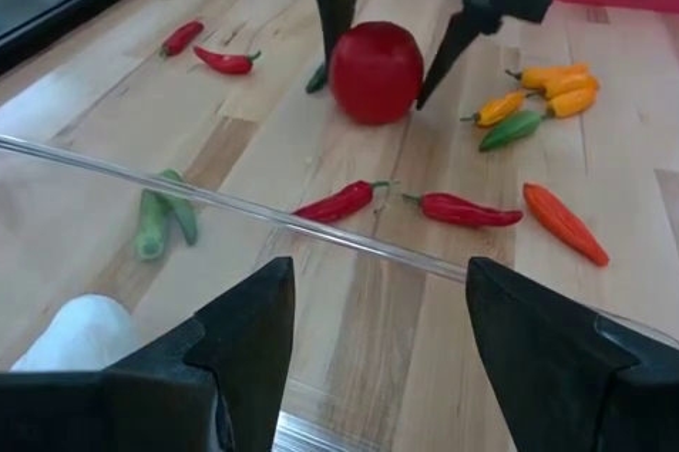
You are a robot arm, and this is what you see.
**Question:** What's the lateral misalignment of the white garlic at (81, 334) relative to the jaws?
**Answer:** 95 mm left

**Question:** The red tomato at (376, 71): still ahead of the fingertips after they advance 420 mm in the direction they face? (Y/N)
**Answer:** N

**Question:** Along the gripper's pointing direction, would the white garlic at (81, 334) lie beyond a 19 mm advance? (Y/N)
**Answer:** Y

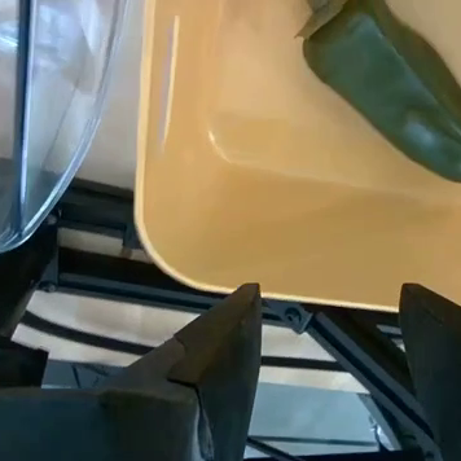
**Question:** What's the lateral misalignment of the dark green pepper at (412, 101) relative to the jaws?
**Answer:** 39 mm right

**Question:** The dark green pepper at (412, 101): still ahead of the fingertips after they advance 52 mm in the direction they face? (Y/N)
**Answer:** Y

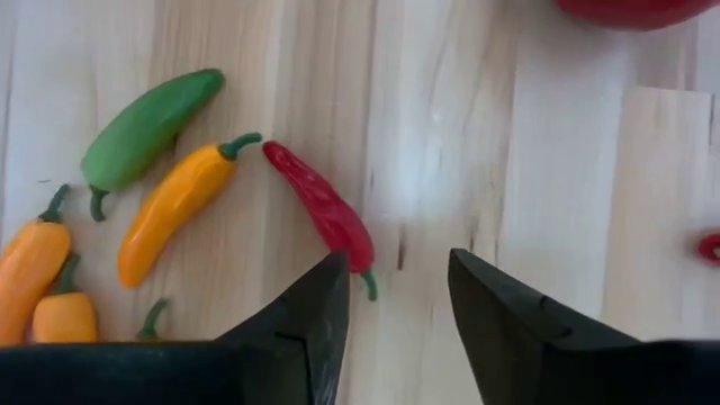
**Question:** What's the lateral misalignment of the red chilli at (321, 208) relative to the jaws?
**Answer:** 25 mm left

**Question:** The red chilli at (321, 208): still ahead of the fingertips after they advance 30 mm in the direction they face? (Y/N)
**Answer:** N

